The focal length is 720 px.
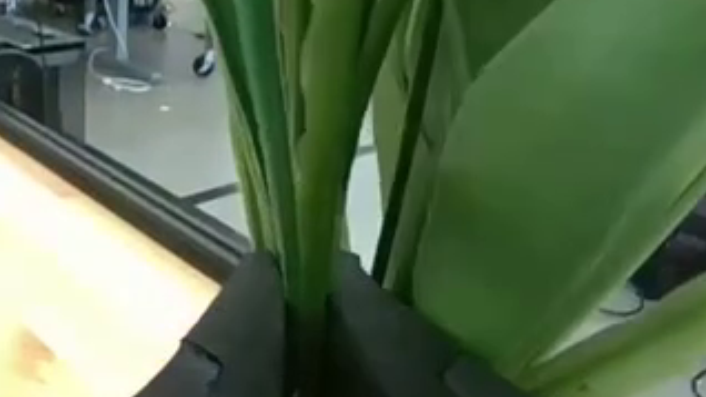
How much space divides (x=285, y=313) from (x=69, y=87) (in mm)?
2408

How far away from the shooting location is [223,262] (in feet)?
1.429

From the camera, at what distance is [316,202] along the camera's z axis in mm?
97

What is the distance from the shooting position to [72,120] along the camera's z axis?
7.682ft

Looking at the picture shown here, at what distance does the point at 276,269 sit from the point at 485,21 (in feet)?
0.148

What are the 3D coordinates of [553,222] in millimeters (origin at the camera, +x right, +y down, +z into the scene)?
(25, 3, 99)

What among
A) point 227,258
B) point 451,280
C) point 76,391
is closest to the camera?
point 451,280

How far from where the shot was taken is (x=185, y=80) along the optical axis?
12.242 ft

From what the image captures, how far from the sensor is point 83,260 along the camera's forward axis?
434 millimetres

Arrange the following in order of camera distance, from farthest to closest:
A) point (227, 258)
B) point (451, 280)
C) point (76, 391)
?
point (227, 258) → point (76, 391) → point (451, 280)

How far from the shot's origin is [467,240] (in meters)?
0.102

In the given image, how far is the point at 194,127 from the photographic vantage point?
3140mm

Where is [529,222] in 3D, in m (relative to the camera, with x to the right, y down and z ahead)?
(0.023, 0.003, 0.099)

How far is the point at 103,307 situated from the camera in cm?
39.5

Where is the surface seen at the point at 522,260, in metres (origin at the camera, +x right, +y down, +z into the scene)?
(0.022, 0.008, 0.101)

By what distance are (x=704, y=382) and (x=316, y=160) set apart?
7.231ft

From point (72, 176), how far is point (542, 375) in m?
0.490

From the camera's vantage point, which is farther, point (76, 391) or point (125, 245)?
point (125, 245)

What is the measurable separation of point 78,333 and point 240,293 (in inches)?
12.47

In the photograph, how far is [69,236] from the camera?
45.9cm

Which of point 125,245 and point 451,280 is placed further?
point 125,245
